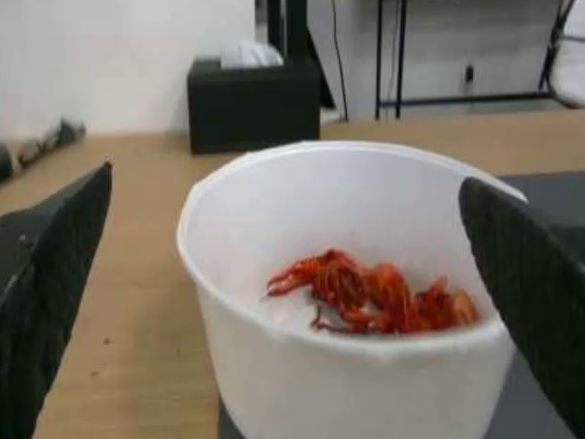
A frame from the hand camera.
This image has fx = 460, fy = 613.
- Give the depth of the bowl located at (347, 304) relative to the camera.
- 35.7 cm
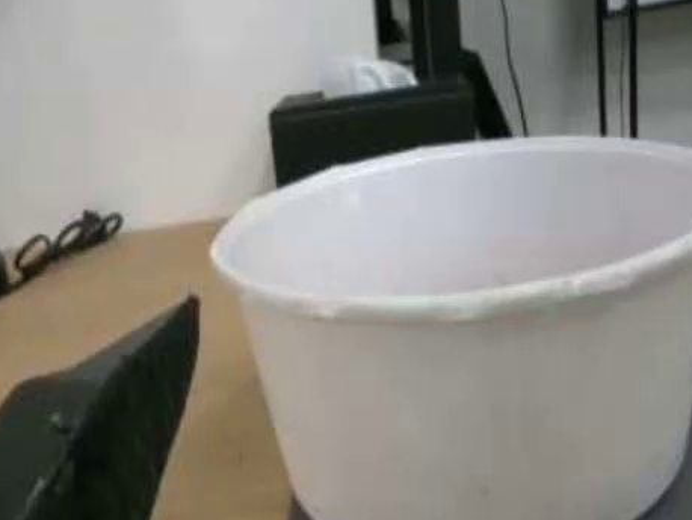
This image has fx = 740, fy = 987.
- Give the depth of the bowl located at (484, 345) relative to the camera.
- 22.9 cm
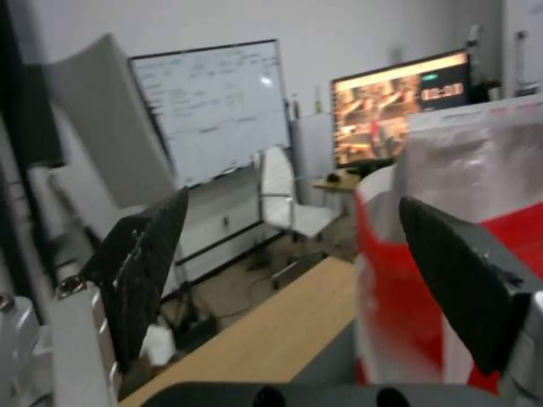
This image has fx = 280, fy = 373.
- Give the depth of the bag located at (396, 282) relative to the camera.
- 29.4 cm
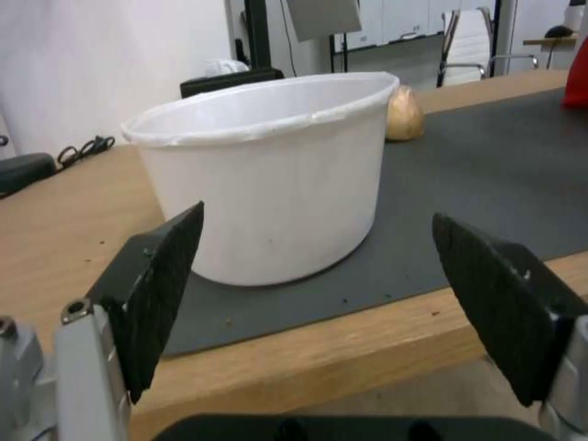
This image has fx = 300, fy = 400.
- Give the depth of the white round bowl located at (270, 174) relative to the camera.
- 17.2 cm
